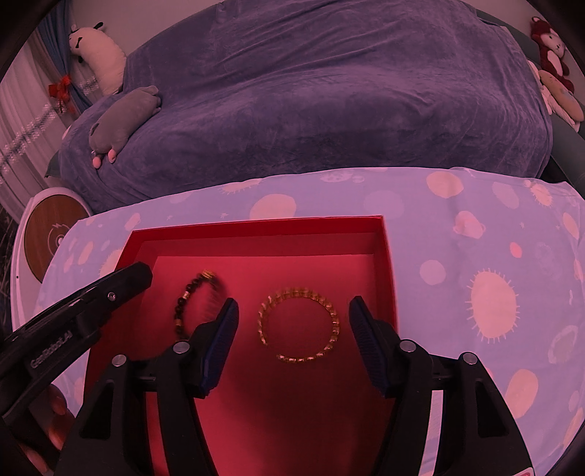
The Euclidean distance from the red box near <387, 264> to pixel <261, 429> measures 145 mm.
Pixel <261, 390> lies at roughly 141 mm from the camera.
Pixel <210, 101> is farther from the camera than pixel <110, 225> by 387 mm.
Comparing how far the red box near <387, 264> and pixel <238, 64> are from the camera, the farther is pixel <238, 64>.
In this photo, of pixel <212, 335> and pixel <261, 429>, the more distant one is pixel <261, 429>.
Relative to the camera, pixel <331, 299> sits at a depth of 171 mm.
